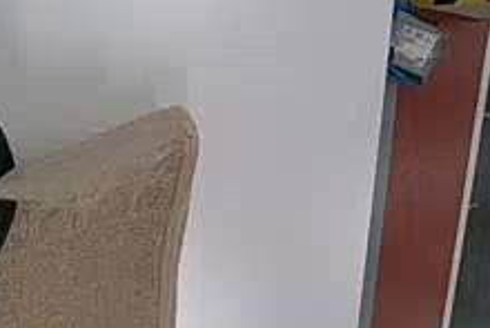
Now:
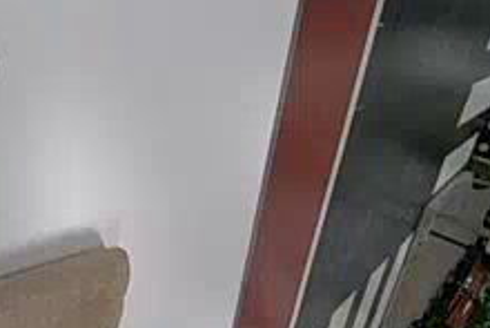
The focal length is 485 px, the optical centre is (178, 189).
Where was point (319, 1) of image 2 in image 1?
[413, 91]
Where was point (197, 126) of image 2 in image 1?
[267, 222]
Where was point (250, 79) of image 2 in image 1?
[334, 163]
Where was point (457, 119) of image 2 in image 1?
out of view
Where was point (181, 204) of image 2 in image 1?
[254, 323]
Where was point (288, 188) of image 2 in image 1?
[400, 298]
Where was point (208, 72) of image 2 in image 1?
[277, 155]
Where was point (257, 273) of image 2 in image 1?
out of view
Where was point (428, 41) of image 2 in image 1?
out of view
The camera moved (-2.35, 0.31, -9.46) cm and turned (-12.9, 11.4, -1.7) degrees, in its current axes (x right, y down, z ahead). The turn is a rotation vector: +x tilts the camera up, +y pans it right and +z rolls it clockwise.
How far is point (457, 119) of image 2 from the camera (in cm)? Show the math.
In image 1: out of view, so can't triangulate
Estimated depth ≈ 563.8 cm
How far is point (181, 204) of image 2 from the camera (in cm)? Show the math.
In image 1: (254, 323)
Lens distortion: small
With the camera's turn undone = (254, 323) rotated by (12.9, -11.4, 1.7) degrees = (153, 210)
Disparity in x = 153 − 181 = -28 px
Pixels from centre = 153 − 178 = -25 px
Depth = (focal length × move right − pixels from centre × move ahead) / disparity = (485 × (-2.35) − (-25) × (-9.46)) / (-28) = (-1139.75 − 236.5) / (-28) = -1376.25 / (-28) = 49.2 cm
